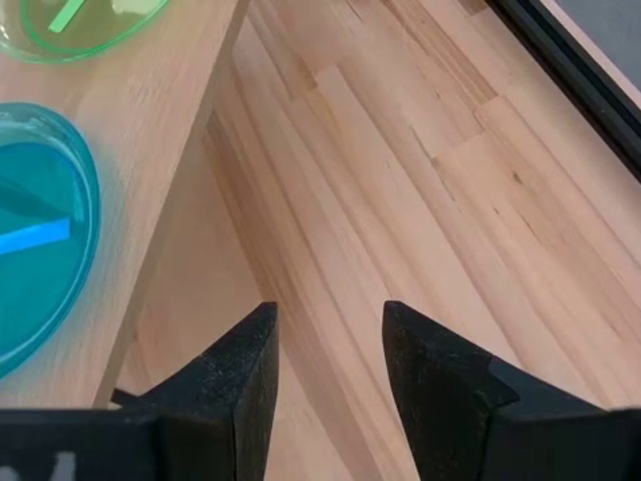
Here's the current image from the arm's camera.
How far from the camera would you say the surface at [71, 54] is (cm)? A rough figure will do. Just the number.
25
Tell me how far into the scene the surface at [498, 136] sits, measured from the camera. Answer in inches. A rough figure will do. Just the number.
13
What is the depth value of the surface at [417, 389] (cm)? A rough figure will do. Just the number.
9
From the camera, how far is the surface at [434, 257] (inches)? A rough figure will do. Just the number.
13
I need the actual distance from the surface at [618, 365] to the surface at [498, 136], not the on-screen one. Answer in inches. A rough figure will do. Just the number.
7
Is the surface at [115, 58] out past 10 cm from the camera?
yes
